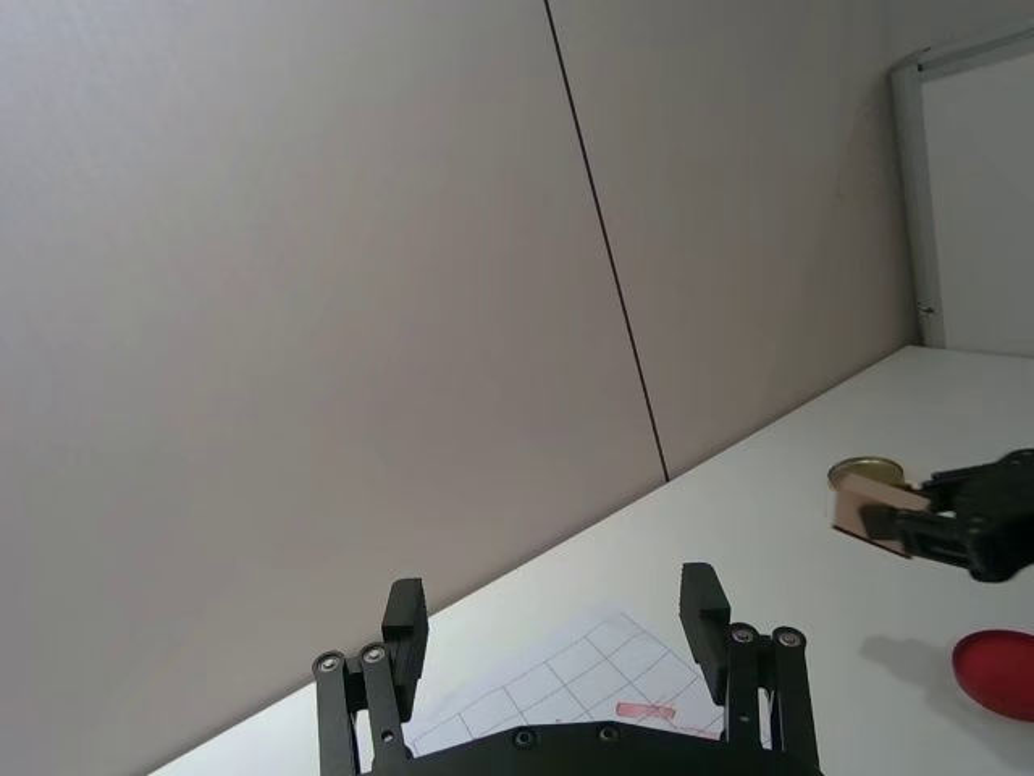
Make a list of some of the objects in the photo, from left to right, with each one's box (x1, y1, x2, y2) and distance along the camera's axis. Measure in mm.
white grid paper: [404, 609, 722, 757]; 454 mm
gold tin can: [827, 456, 905, 490]; 574 mm
whiteboard: [895, 26, 1034, 356]; 681 mm
red bowl: [952, 630, 1034, 721]; 359 mm

